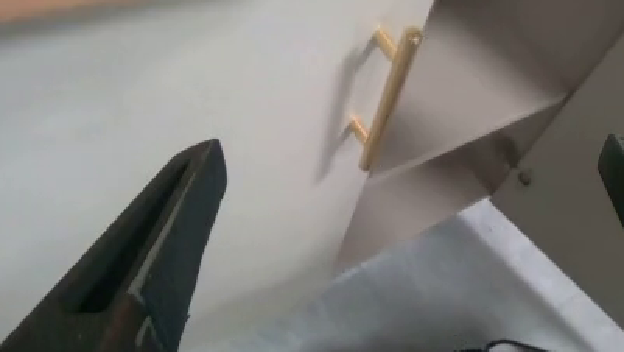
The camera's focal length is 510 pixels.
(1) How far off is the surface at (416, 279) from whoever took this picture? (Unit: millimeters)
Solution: Close to 959 millimeters.
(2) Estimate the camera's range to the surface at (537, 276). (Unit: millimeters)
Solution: Looks like 1000 millimeters.
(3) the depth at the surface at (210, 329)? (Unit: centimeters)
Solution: Close to 71.1 centimeters.
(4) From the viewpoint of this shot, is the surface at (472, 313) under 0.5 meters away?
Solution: Nope
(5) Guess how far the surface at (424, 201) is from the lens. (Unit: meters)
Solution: The camera is 0.885 meters from the surface at (424, 201).
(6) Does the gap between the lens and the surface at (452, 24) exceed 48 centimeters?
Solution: Yep
